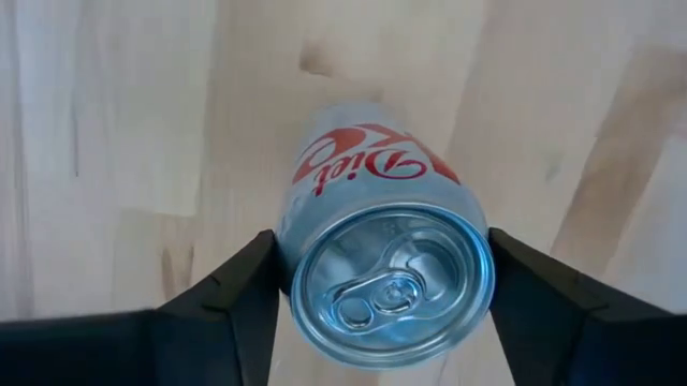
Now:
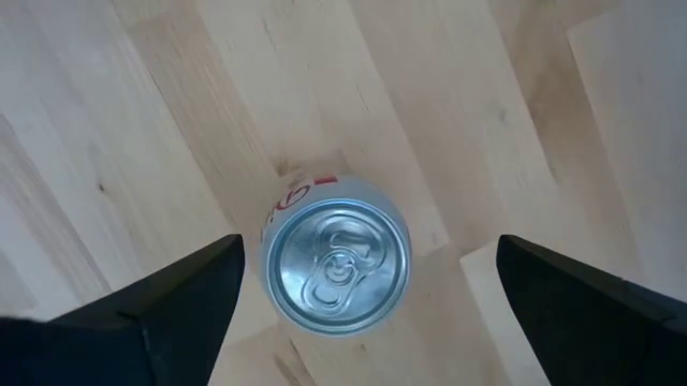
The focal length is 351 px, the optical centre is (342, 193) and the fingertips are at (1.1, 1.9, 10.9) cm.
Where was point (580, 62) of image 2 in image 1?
[651, 177]
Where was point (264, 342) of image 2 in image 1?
[163, 228]
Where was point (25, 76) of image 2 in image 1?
out of view
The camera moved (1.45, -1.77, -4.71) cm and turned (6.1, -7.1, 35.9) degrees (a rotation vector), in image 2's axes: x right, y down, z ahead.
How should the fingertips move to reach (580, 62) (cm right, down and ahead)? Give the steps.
Match in image 1: (651, 177)
Lens distortion: small
Without the rotation = (651, 177) rotated by (-6.1, 7.1, -35.9) degrees = (658, 4)
Disparity in x = 658 − 580 = 78 px
Pixels from centre = 658 − 342 = 316 px
Depth = (focal length × move right − pixels from centre × move ahead) / disparity = (351 × 1.45 − 316 × (-4.71)) / 78 = (508.95 − (-1488.36)) / 78 = 1997.31 / 78 = 25.6 cm
Right of the camera ≈ 17.6 cm
Down from the camera ≈ -9.7 cm
From the fingertips = (right, down, depth) − fingertips = (17.6, -9.7, 25.6) − (1.1, 1.9, 10.9) = (16.5, -11.6, 14.7) cm
Would the fingertips close on that exact spot? no
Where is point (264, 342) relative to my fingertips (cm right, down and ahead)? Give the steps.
Match in image 1: (163, 228)
Lens distortion: small
Without the rotation = (163, 228) rotated by (-6.1, 7.1, -35.9) degrees = (271, 346)
Disparity in x = 271 − 264 = 7 px, too small to triangulate
Estimated depth ≈ 25.8 cm
Right of the camera = (x − centre x) × depth / focal length = (264 − 342) × 25.8 / 351 = -5.7 cm
Down from the camera = (y − centre y) × depth / focal length = (342 − 193) × 25.8 / 351 = 11.0 cm
From the fingertips = (right, down, depth) − fingertips = (-5.7, 11.0, 25.8) − (1.1, 1.9, 10.9) = (-6.8, 9.1, 14.9) cm
Would the fingertips close on that exact spot? no
